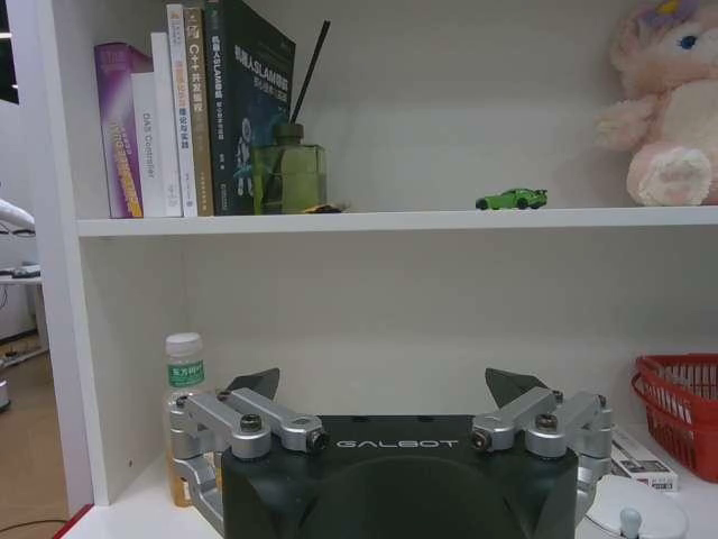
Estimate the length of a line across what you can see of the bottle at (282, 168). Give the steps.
Physical size ≈ 9.5 cm
Endpoints: (252, 170), (325, 167)
Size in the image = √((325 − 252)² + (170 − 167)²) = 73 px
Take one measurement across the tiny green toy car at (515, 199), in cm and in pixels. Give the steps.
Physical size ≈ 7.5 cm
Endpoints: (479, 199), (546, 199)
Size in the image = 546 − 479 = 67 px
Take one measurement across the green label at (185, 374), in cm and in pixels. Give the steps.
Physical size ≈ 4.0 cm
Endpoints: (168, 377), (203, 372)
Size in the image = √((203 − 168)² + (377 − 372)²) = 35 px
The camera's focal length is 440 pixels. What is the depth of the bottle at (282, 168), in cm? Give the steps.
Distance from the camera = focal length × physical size / size in the image = 440 × 9.5 / 73 = 57.3 cm
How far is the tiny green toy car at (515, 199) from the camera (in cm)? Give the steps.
Distance from the camera = focal length × physical size / size in the image = 440 × 7.5 / 67 = 49.3 cm
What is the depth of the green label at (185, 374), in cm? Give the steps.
Distance from the camera = focal length × physical size / size in the image = 440 × 4.0 / 35 = 50.3 cm
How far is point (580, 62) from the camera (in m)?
0.636
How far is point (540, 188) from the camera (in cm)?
66.6
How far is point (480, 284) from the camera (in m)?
0.693
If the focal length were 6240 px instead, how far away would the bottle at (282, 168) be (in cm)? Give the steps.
Distance from the camera = focal length × physical size / size in the image = 6240 × 9.5 / 73 = 812.1 cm
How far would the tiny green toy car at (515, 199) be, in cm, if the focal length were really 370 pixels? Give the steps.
Distance from the camera = focal length × physical size / size in the image = 370 × 7.5 / 67 = 41.4 cm
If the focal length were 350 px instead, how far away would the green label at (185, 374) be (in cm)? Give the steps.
Distance from the camera = focal length × physical size / size in the image = 350 × 4.0 / 35 = 40.0 cm
